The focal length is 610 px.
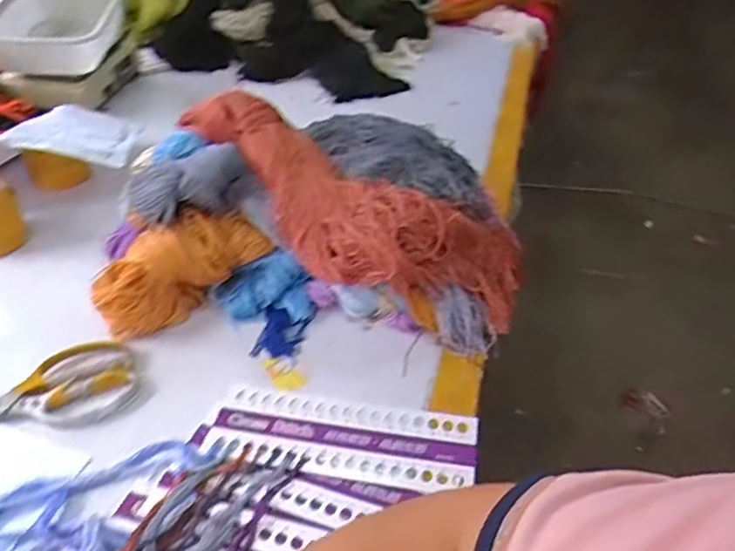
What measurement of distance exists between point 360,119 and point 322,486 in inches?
17.07

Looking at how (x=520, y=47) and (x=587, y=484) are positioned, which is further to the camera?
(x=520, y=47)

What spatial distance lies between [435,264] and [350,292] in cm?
10.5

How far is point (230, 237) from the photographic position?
0.681m

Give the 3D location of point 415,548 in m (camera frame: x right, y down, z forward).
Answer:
(0.024, 0.135, 0.304)

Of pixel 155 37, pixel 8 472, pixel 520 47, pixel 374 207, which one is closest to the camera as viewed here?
pixel 8 472

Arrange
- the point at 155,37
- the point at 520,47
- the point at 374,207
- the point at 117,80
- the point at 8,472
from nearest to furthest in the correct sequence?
the point at 8,472, the point at 374,207, the point at 117,80, the point at 155,37, the point at 520,47

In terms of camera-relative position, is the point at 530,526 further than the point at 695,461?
No

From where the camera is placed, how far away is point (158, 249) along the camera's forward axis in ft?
2.150

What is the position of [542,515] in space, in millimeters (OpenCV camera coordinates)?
(79, 108, 276)

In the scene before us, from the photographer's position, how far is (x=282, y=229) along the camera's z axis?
26.28 inches

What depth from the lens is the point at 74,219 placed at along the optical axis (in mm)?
840

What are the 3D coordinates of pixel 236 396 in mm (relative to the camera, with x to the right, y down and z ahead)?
(-129, 119, 607)

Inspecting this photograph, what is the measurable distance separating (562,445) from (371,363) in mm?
982

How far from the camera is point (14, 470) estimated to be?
1.763 feet

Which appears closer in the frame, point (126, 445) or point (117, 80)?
point (126, 445)

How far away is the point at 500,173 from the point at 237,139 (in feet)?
1.722

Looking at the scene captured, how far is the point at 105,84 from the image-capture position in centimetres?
110.8

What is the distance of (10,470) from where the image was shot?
53.7 centimetres

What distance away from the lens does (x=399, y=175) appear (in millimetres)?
704

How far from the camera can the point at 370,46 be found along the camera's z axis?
1340 millimetres

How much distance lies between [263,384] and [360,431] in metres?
0.113

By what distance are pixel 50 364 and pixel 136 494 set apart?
18.6 centimetres
